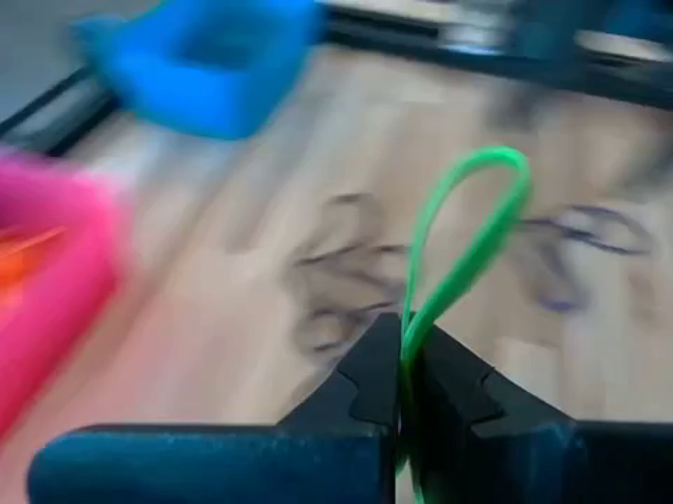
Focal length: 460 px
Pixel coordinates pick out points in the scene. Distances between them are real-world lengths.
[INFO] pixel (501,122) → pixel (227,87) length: 262 mm
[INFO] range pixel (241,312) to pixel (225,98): 181 mm
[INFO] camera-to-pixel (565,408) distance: 252 mm
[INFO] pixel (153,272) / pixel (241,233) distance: 65 mm
